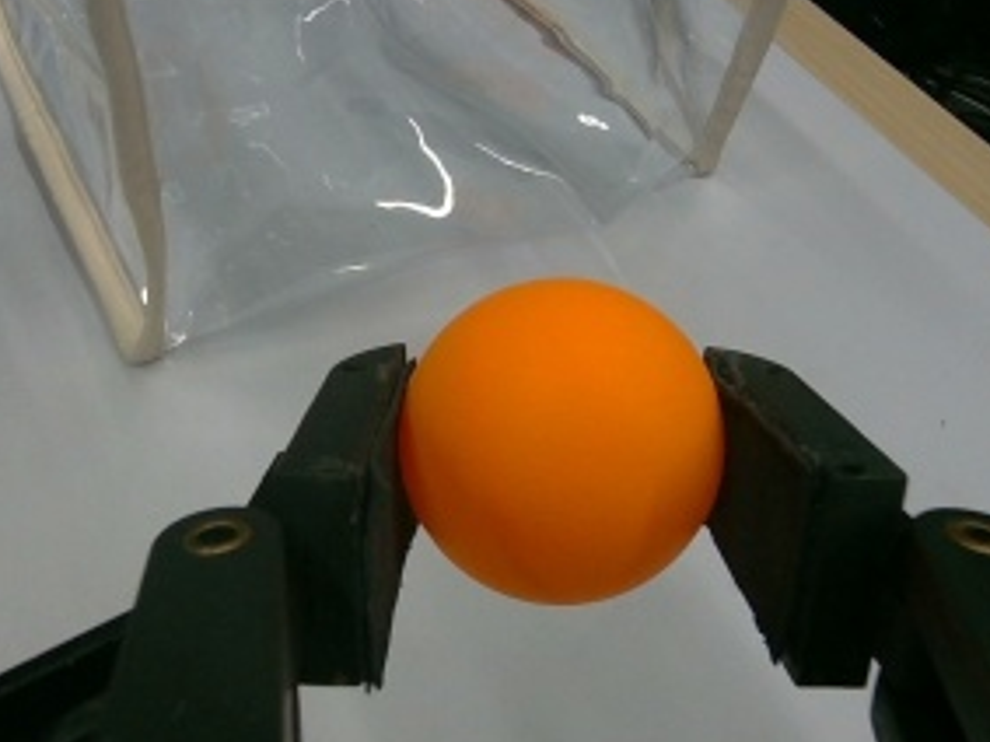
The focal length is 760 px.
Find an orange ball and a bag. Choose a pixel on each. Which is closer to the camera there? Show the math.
Orange ball: at (561, 432), depth: about 7.0 cm
Bag: at (320, 113), depth: about 30.1 cm
Comparison: 7.0 < 30.1
Closer: orange ball
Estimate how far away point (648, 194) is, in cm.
31.1
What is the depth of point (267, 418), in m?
0.23
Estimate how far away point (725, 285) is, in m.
0.29
